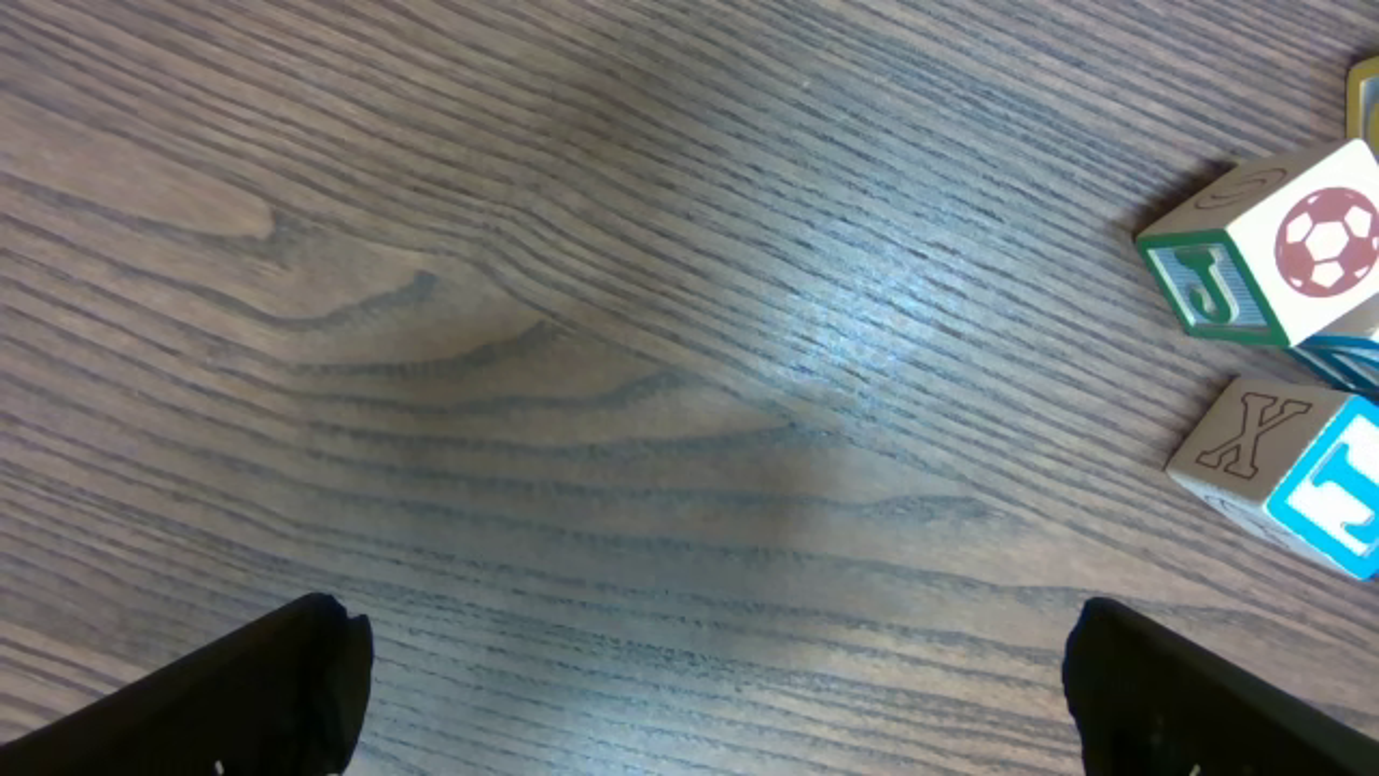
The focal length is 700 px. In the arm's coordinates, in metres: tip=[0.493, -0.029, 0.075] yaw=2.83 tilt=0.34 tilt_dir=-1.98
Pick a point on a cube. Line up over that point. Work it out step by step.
Cube: pixel (1261, 255)
Going straight down, the gripper lands at: (677, 489)
Error right in the image ≈ 0.114 m
Error up in the image ≈ 0.056 m
Image right, in the arm's axes = (cos(yaw), sin(yaw)) = (cos(2.83), sin(2.83)) = (-0.952, 0.307)
Image up, in the arm's axes = (-sin(yaw), cos(yaw)) = (-0.307, -0.952)
Move = error right · image right + error up · image up = 0.114 · (-0.952, 0.307) + 0.056 · (-0.307, -0.952) = (-0.126, -0.018) m
Target = tip + move = (0.493, -0.029) + (-0.126, -0.018) = (0.367, -0.047) m
Distance to move = √((-0.126)² + (-0.018)²) = 0.127 m
Lined up already (within 0.02 m)? 0.127 ≥ 0.02, so no
